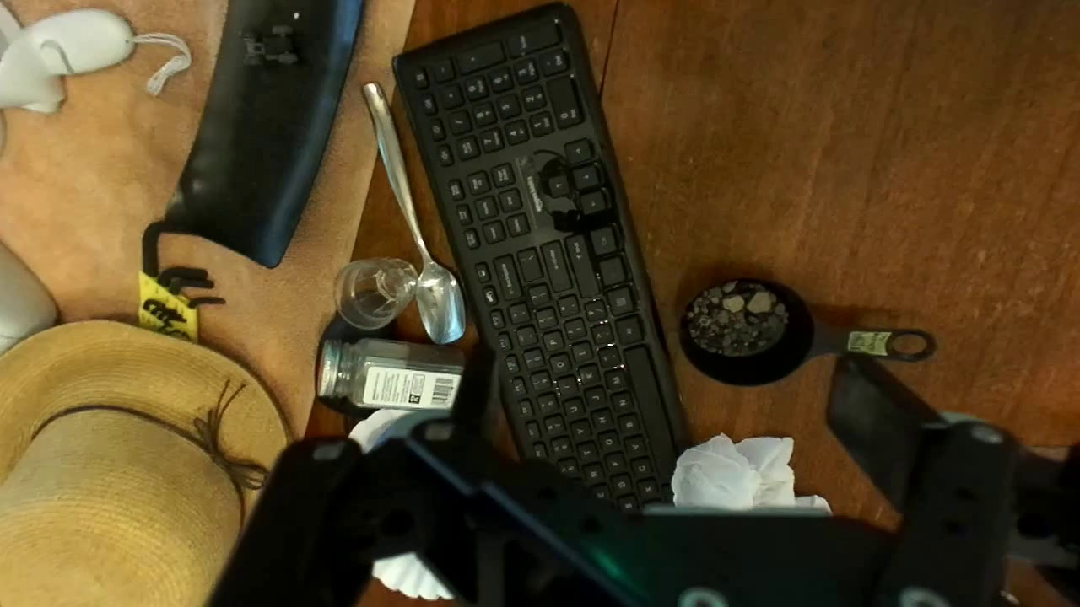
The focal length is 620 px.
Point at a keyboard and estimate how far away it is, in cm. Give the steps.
Position in the image: (496, 87)
Edges: (466, 296), (636, 244)
Size in the image = sqrt((636 - 466)^2 + (296 - 244)^2) = 178 px
Physical size: about 13.7 cm
Distance = focal length * physical size / size in the image = 620 * 13.7 / 178 = 47.7 cm
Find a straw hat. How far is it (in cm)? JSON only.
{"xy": [144, 431], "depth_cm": 49.4}
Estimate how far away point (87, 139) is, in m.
0.531
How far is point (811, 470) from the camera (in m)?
0.491
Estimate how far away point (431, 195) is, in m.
0.492
